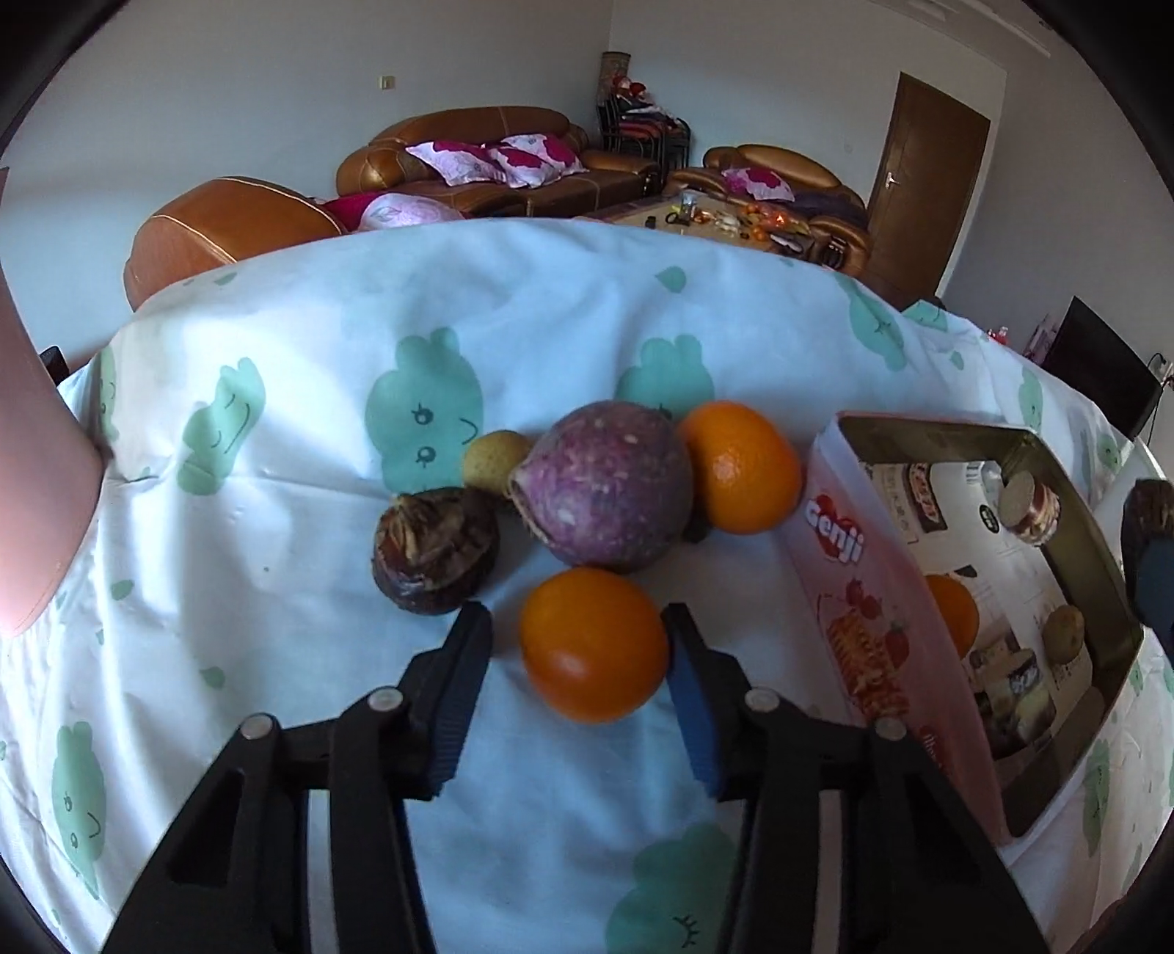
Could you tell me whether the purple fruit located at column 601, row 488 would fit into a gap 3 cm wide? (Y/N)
N

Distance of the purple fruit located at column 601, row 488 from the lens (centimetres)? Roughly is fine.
11

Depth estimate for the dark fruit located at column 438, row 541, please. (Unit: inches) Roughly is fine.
5

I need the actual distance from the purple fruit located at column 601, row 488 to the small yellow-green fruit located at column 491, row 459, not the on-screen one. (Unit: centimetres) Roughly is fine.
5

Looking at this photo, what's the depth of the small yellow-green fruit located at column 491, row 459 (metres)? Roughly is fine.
0.14

